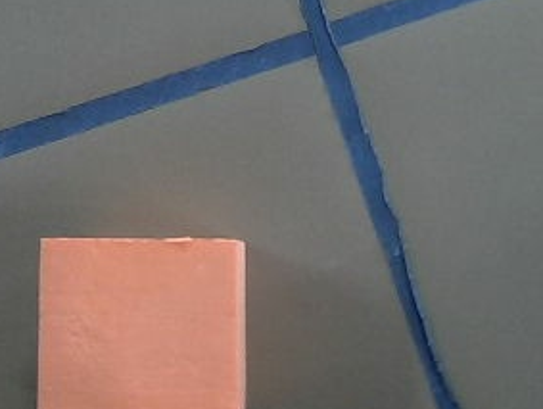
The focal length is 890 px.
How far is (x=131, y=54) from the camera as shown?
0.331m

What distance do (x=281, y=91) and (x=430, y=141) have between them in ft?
0.190

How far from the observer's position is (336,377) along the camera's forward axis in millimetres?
325

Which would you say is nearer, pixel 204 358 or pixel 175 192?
pixel 204 358

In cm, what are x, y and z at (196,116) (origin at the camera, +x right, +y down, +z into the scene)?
(-2.7, -3.2, 33.0)

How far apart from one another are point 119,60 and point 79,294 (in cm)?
10.1

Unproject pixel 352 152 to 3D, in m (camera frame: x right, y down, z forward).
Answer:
(0.030, -0.019, 0.328)

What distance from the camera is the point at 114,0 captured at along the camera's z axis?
0.332 metres

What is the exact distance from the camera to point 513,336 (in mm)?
324

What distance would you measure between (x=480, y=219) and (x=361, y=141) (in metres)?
0.053

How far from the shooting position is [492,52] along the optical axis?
329 mm

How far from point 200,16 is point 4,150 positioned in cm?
8.6

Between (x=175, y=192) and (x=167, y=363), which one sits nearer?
(x=167, y=363)

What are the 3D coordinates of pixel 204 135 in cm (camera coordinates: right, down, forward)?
(-2.4, -2.5, 32.9)

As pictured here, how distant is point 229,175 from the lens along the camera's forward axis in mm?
328

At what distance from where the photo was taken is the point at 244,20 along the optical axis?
0.331m

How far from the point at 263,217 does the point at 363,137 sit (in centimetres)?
4.7

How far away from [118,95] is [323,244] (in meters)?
0.093

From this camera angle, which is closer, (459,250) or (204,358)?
(204,358)

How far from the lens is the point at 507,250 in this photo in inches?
12.81

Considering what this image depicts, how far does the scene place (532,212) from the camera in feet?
1.069
